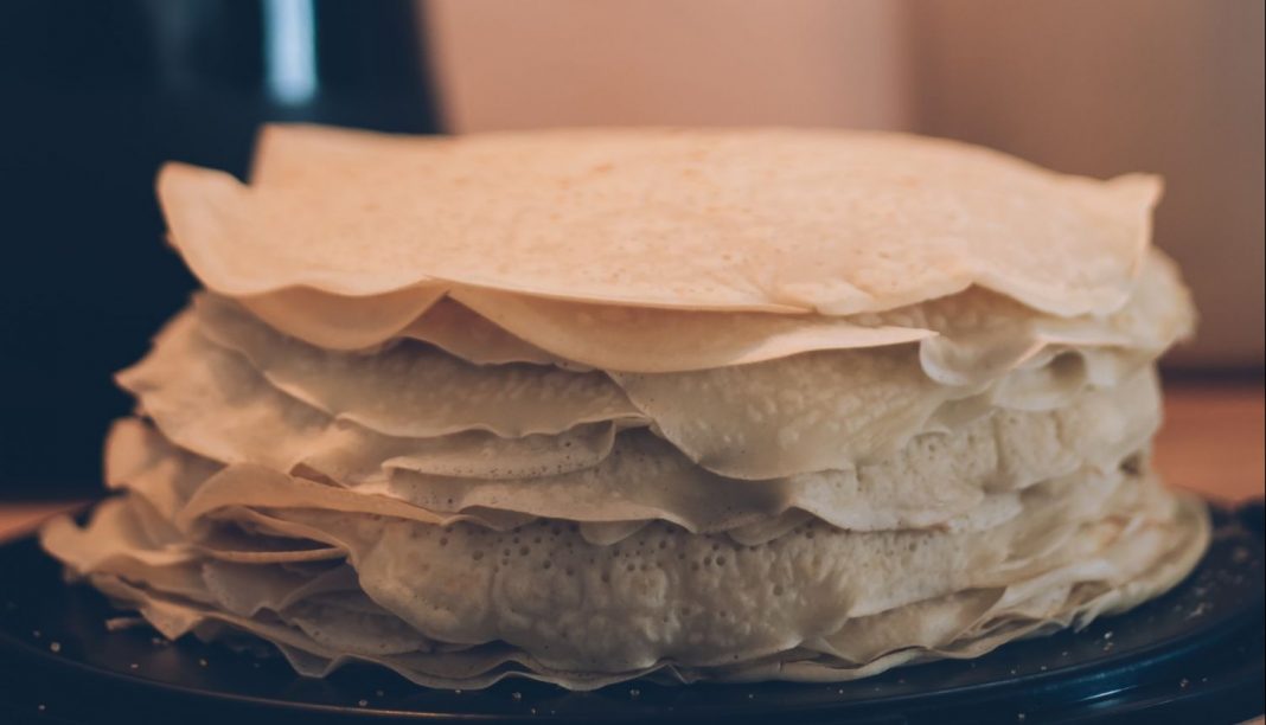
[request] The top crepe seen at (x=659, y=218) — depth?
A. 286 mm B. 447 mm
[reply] B. 447 mm
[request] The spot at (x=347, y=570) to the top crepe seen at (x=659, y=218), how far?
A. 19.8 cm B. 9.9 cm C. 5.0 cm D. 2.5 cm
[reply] B. 9.9 cm
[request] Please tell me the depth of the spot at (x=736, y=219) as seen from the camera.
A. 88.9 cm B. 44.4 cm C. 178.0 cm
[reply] B. 44.4 cm
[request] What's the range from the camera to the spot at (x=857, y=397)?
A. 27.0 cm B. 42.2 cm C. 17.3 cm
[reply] B. 42.2 cm
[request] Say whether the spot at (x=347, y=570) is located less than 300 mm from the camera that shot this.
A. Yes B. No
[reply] B. No
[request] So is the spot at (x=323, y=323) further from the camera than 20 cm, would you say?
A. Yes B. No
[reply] A. Yes
